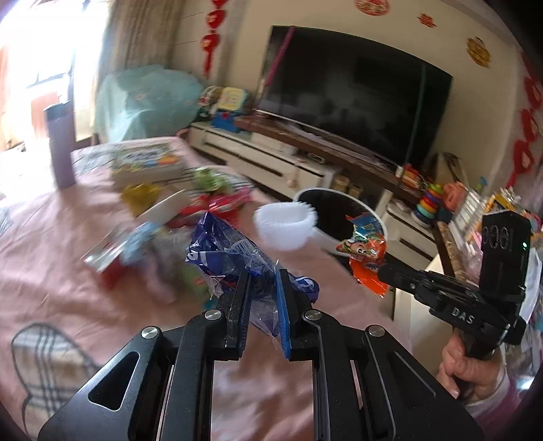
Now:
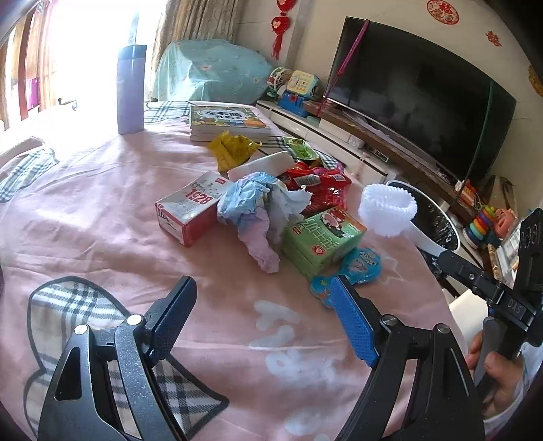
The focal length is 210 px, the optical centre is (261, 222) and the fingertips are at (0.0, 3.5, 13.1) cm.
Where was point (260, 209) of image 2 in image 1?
[146, 255]
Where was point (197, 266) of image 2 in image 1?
[117, 304]
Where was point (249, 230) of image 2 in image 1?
[144, 273]
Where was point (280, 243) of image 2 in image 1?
[171, 278]
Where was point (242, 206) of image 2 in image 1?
[132, 256]
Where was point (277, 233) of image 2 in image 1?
[166, 270]
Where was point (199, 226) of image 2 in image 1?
[113, 273]
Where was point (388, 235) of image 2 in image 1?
[291, 248]
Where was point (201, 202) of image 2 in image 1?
[112, 253]
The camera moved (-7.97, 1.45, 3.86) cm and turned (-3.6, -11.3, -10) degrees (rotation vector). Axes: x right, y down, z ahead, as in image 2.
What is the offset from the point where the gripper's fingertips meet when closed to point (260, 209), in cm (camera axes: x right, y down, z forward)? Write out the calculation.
Match in image 1: (146, 255)
Lens distortion: too large to triangulate
Estimated depth ≈ 17.5 cm
Right of the camera = (x - centre x) * depth / focal length = (260 - 261) * 17.5 / 210 = -0.1 cm
Down from the camera = (y - centre y) * depth / focal length = (209 - 222) * 17.5 / 210 = -1.1 cm
Offset = (right, down, depth) - fingertips = (-0.1, -1.1, 17.5) - (0.0, 3.5, 13.1) = (-0.1, -4.6, 4.4) cm
Would closing now pinch that exact spot? no
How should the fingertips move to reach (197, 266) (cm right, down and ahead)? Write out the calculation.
Match in image 1: (117, 304)
Lens distortion: too large to triangulate
Estimated depth ≈ 18.0 cm
Right of the camera ≈ -5.8 cm
Down from the camera ≈ 4.0 cm
Offset = (right, down, depth) - fingertips = (-5.8, 4.0, 18.0) - (0.0, 3.5, 13.1) = (-5.8, 0.5, 4.9) cm
Would closing now pinch that exact spot? no
